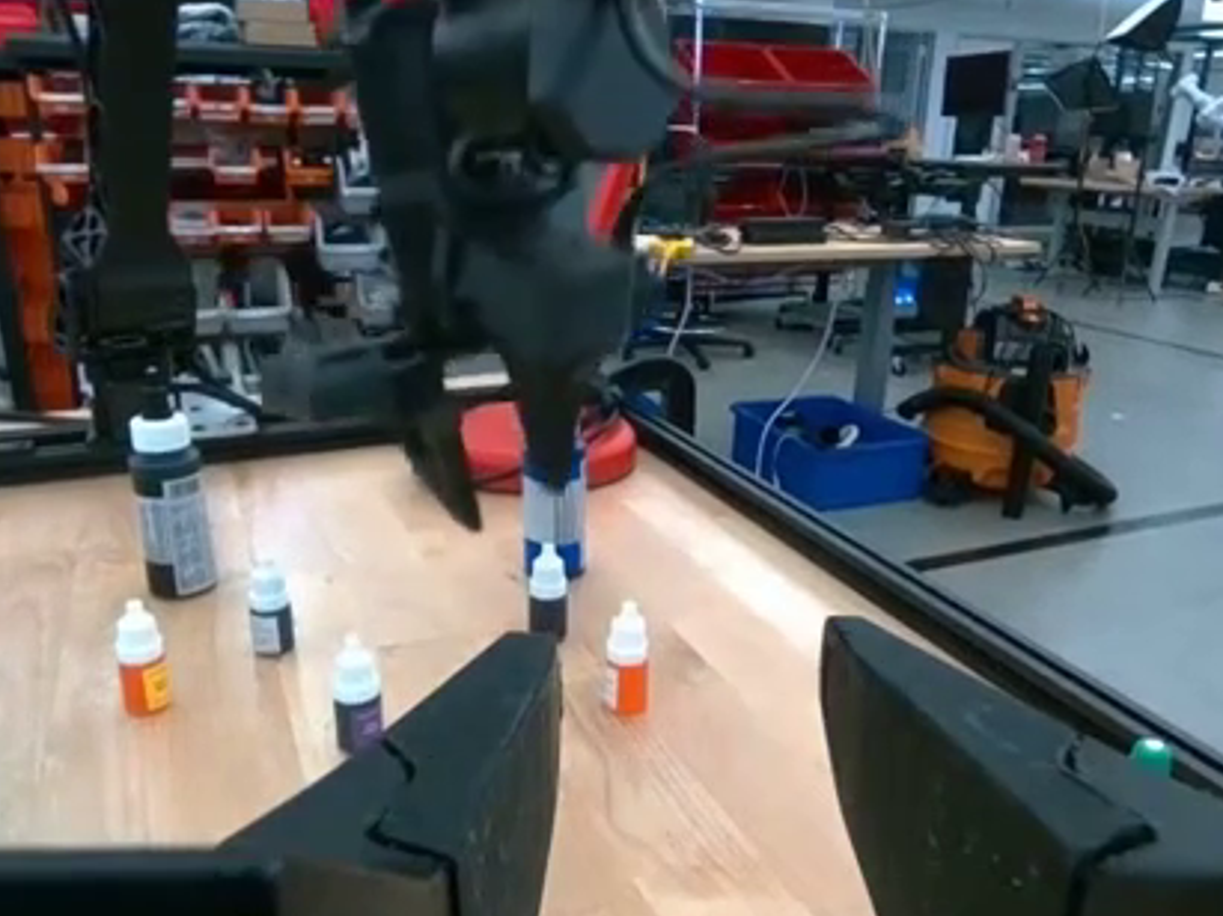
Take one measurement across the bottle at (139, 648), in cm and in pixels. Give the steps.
Actual size: about 4.7 cm
Opposite edges: (132, 602), (150, 711)
Size in the image = sqrt((150 - 132)^2 + (711 - 602)^2) = 110 px
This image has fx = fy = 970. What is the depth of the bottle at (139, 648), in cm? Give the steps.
Distance from the camera = focal length * actual size / size in the image = 970 * 4.7 / 110 = 41.4 cm
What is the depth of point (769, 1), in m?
4.476
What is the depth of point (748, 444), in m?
3.005
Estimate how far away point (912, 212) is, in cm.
347.4
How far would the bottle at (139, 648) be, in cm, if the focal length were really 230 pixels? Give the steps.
Distance from the camera = focal length * actual size / size in the image = 230 * 4.7 / 110 = 9.8 cm
